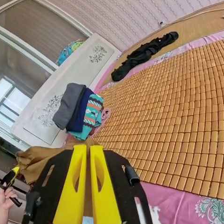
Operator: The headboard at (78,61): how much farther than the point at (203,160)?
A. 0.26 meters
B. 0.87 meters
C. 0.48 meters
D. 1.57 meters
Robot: D.
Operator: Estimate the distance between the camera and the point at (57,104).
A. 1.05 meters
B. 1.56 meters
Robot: B.
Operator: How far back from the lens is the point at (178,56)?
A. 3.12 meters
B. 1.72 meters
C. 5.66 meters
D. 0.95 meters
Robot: D.
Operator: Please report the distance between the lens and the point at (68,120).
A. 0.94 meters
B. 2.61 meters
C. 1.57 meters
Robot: A.
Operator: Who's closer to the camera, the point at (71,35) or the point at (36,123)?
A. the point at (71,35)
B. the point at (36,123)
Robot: B.
